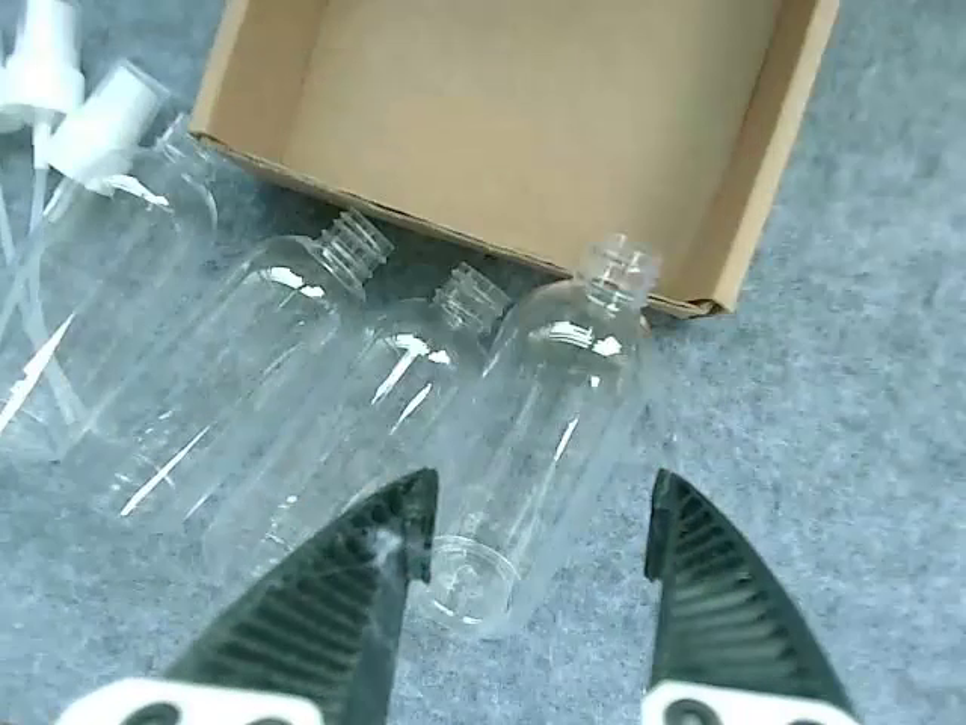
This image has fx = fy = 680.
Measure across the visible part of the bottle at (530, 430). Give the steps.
Actual size ≈ 4.7 cm
Opposite edges: (471, 406), (610, 463)
Size in the image = sqrt((610 - 471)^2 + (463 - 406)^2) = 150 px
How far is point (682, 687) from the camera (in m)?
0.077
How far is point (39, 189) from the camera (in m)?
0.232
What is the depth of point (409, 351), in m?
0.193
